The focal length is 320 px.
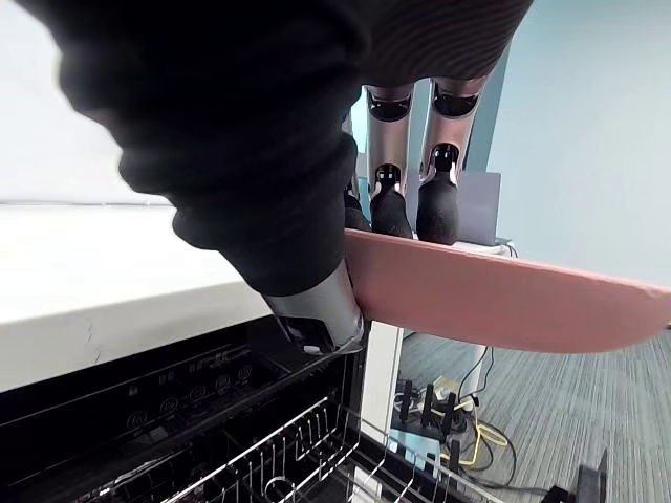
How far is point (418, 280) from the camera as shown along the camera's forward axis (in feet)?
0.331

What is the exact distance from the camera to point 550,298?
0.321 feet

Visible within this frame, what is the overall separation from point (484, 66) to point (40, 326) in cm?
28.0

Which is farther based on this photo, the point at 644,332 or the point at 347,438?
the point at 347,438

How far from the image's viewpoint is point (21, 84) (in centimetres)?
50.0

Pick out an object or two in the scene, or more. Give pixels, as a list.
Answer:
- dark panel (179, 403)

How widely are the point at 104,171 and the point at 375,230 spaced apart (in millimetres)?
674

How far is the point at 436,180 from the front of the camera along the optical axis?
15.7cm

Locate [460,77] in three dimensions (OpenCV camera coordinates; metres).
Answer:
(0.040, -0.056, 0.094)

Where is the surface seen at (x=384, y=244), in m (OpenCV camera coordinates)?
(0.018, -0.006, 0.099)

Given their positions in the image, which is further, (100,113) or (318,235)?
(318,235)

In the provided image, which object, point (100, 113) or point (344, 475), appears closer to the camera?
point (100, 113)

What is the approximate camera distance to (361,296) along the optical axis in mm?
112

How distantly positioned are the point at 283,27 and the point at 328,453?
53.3cm

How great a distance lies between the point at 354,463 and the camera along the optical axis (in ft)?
1.601

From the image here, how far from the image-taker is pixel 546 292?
97 millimetres

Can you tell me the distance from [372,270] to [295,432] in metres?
0.402

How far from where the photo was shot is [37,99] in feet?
1.706
